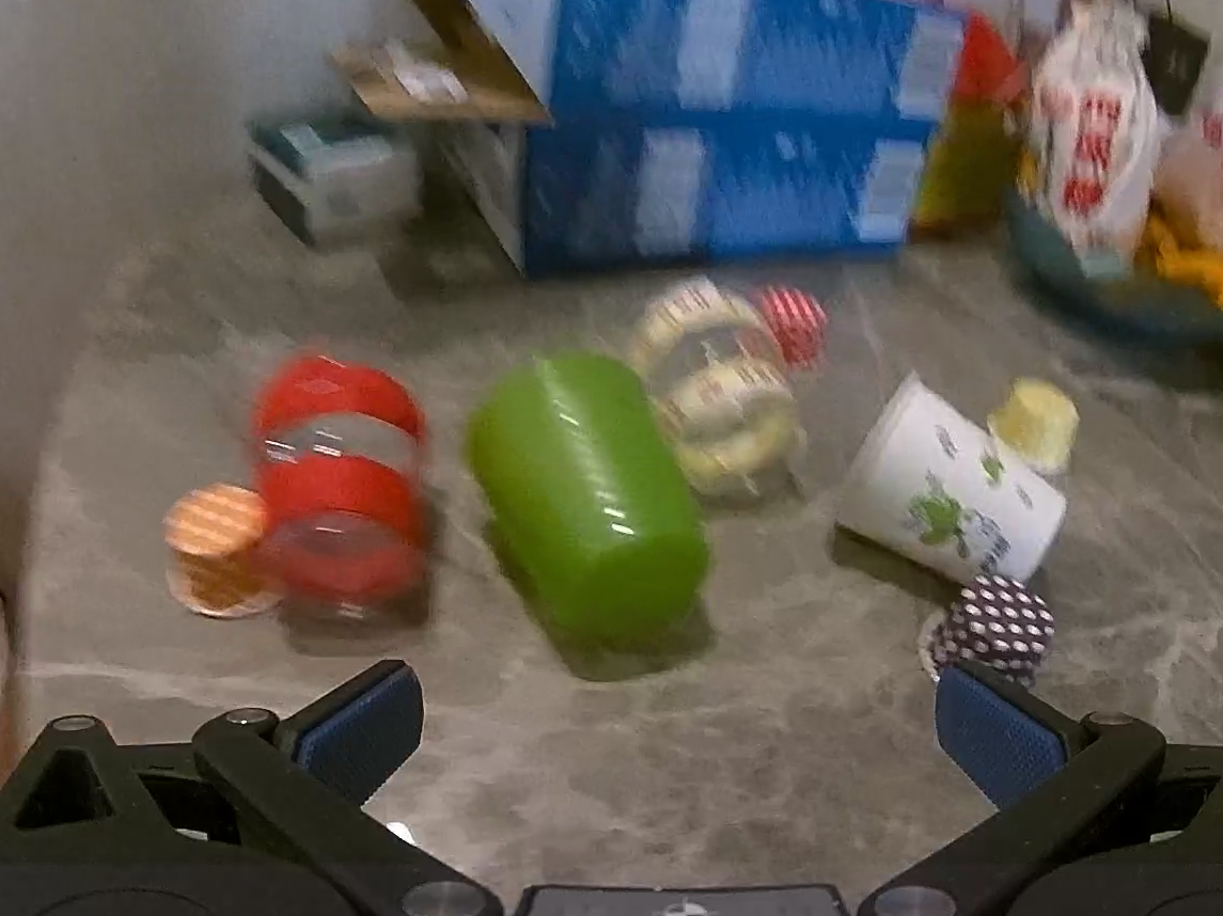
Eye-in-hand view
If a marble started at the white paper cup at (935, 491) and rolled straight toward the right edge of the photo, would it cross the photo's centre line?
no
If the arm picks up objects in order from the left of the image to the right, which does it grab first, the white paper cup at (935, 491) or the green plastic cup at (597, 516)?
the green plastic cup
